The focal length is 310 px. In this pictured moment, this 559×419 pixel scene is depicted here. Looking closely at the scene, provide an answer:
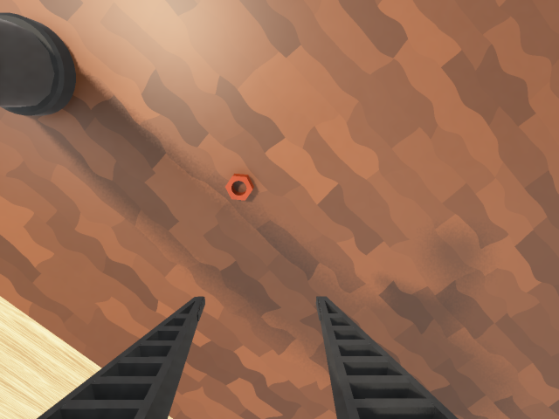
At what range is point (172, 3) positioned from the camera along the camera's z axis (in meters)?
0.29

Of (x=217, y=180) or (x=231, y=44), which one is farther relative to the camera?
(x=217, y=180)

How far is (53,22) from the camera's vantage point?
0.30 m

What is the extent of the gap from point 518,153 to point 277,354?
368 millimetres

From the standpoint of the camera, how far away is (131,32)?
0.30 metres

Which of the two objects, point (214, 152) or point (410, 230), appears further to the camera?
point (410, 230)

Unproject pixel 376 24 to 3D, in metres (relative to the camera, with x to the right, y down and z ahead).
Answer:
(0.091, -0.175, 0.292)

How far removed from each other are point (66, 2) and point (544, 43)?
1.493 feet

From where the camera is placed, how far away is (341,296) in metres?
0.38

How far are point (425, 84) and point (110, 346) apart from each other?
49.3 cm

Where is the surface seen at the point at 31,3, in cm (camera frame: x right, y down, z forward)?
(-23.5, -19.5, 29.3)

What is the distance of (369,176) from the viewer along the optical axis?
33.5 centimetres

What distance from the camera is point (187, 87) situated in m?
0.31

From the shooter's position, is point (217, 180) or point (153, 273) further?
point (153, 273)

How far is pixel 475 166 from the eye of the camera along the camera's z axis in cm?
33.0

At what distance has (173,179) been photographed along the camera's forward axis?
341mm

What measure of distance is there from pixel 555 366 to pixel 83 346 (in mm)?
624
